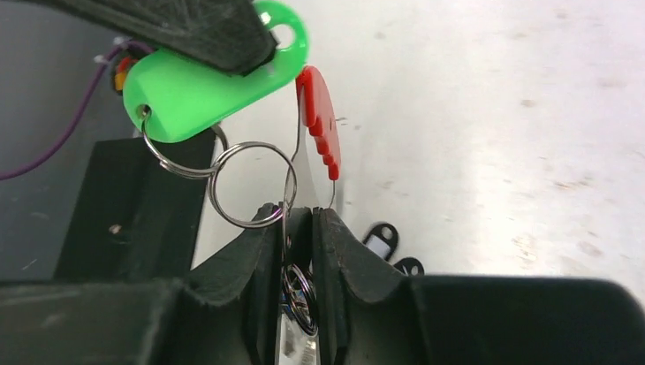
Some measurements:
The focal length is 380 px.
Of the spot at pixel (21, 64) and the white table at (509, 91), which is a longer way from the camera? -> The spot at pixel (21, 64) is more distant.
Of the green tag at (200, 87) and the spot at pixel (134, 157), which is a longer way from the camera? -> The spot at pixel (134, 157) is more distant.
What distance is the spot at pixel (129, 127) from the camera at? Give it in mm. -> 359 millimeters or so.
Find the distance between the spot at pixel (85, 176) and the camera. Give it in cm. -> 35.1 centimeters.
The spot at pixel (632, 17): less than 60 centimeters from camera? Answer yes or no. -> yes
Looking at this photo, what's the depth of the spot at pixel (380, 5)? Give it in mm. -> Looks like 330 millimeters.
